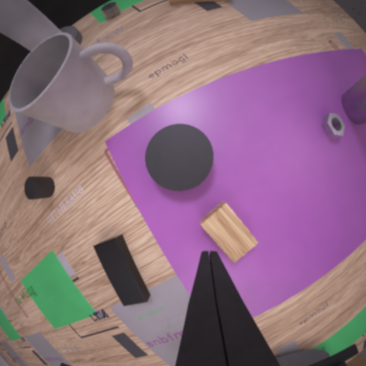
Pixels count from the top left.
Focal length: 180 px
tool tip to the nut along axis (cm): 9.1
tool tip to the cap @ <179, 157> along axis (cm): 6.5
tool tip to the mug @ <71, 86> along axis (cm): 5.1
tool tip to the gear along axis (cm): 18.0
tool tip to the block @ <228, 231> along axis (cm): 3.6
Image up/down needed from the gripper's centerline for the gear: up
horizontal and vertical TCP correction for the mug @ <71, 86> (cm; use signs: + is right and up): (-10.8, 11.7)
